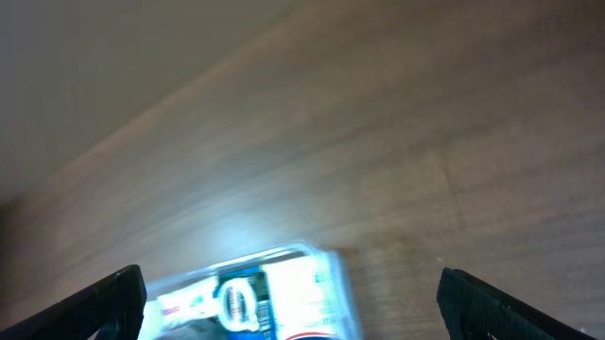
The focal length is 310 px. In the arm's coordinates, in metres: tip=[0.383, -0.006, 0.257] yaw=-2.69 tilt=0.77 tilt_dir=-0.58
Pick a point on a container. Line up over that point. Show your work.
Container: pixel (333, 283)
Spot straight below the gripper: (412, 250)
Gap right in the picture ≈ -0.076 m
Gap up in the picture ≈ -0.035 m
Picture right, in the arm's axes = (cos(yaw), sin(yaw)) = (cos(-2.69), sin(-2.69)) = (-0.900, -0.436)
Picture up, in the arm's axes = (-sin(yaw), cos(yaw)) = (0.436, -0.900)
Move = gap right · picture right + gap up · picture up = -0.076 · (-0.900, -0.436) + (-0.035) · (0.436, -0.900) = (0.053, 0.065) m
Goal = tip + move = (0.383, -0.006) + (0.053, 0.065) = (0.436, 0.059) m
Distance to move = √(0.053² + 0.065²) = 0.084 m
Lined up already (within 0.02 m)? 0.084 ≥ 0.02, so no
